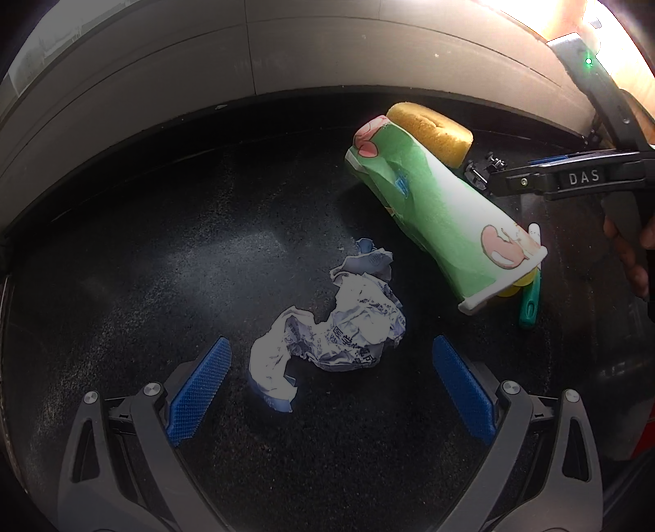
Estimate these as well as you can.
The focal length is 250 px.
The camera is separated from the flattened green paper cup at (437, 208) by 10cm.
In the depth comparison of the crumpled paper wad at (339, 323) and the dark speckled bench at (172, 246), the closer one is the crumpled paper wad.
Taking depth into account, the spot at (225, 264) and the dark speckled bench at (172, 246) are 5cm apart.
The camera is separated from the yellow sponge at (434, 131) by 14cm.
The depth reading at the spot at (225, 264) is 15cm.
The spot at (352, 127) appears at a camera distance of 23cm.
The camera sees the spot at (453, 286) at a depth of 9cm.
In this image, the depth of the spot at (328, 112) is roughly 21cm.
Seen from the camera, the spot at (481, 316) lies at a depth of 14cm.
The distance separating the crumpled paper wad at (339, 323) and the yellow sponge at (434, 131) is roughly 14cm.
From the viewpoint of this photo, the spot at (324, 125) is 22cm away.
